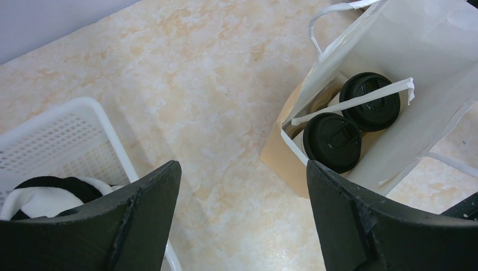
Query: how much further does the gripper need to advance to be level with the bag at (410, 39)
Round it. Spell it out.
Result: twenty centimetres
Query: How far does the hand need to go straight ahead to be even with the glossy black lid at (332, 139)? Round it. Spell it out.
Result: thirteen centimetres
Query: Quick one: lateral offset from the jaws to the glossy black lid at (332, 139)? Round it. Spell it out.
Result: twelve centimetres right
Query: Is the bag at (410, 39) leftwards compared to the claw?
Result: no
